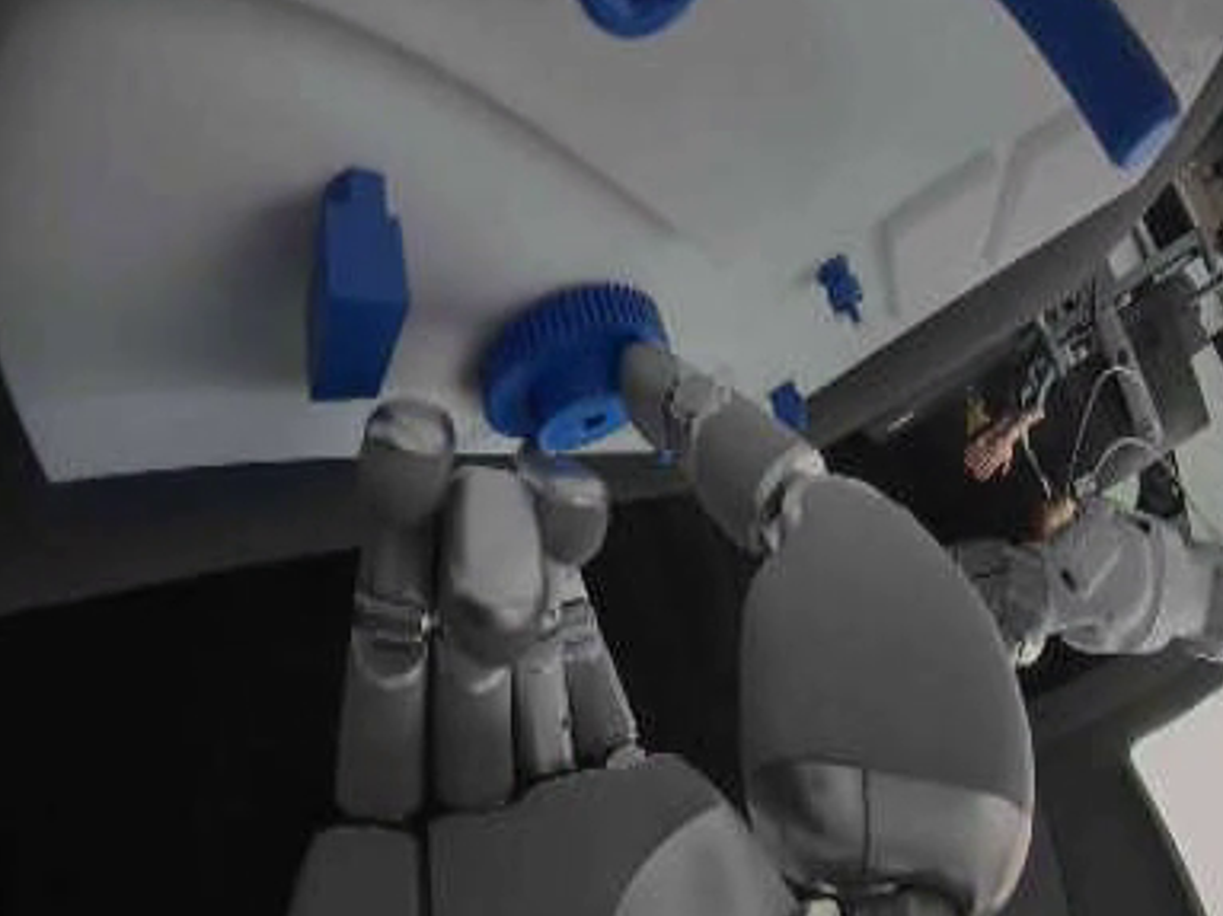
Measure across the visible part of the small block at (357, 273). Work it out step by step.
True size ≈ 3.2 cm
Edge pixels: (357, 167), (357, 397)
Size in pixels = 397 − 167 = 230 px
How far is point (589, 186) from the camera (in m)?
0.082
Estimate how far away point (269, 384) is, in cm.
8.2
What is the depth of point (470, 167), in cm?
6.6
